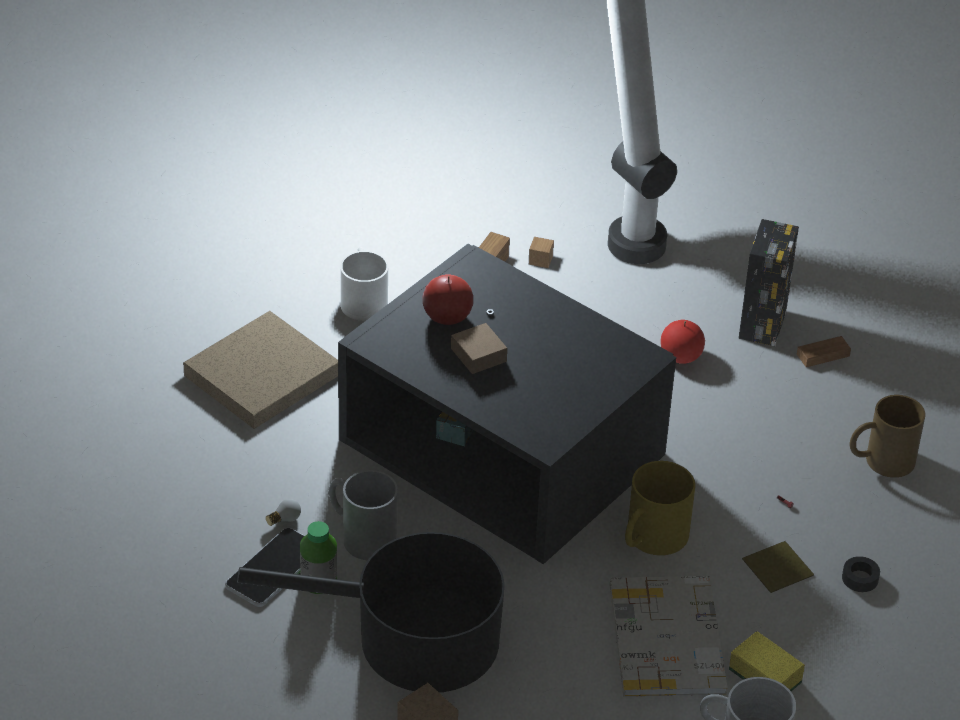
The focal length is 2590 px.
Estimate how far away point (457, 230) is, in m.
4.308
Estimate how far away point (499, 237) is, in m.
4.235
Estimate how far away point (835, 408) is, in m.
4.016
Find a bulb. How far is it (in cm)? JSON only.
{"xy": [285, 512], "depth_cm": 377.6}
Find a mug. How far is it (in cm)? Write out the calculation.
Position in the image: (892, 436)
Endpoints: (870, 467), (920, 404)
Apparent span = sqrt((920 - 870)^2 + (467 - 404)^2) = 80 px
True span: about 12.2 cm
Depth = focal length * true span / apparent span = 2590 * 12.2 / 80 = 395.0 cm
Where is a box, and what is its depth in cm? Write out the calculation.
Position in the image: (768, 282)
Endpoints: (759, 342), (777, 222)
Apparent span = sqrt((777 - 759)^2 + (342 - 222)^2) = 121 px
True span: about 19.8 cm
Depth = focal length * true span / apparent span = 2590 * 19.8 / 121 = 423.8 cm
